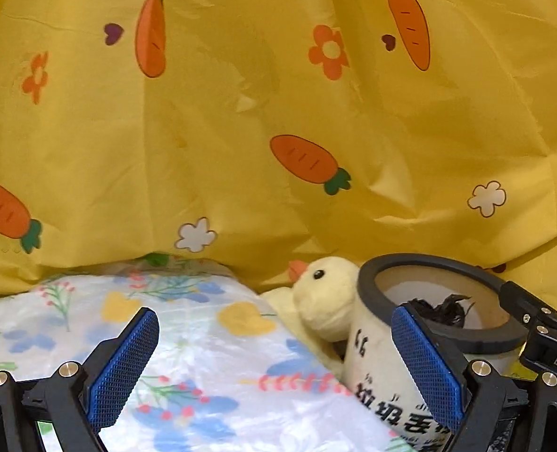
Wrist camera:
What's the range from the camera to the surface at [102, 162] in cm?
32.0 cm
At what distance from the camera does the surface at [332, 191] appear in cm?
56.1 cm
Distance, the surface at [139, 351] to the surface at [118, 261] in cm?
41.8 cm
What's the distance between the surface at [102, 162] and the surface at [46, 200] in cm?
13.2 cm
